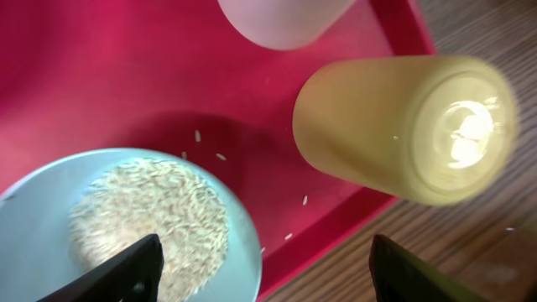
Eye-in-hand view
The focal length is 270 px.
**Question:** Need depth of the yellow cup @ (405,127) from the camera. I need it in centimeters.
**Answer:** 9.0 centimeters.

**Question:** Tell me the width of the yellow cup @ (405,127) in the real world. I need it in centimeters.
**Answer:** Just about 5.3 centimeters.

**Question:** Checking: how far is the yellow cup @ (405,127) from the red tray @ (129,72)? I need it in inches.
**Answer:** It's about 5.3 inches.

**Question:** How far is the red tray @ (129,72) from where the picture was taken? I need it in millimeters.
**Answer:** Its depth is about 144 millimeters.

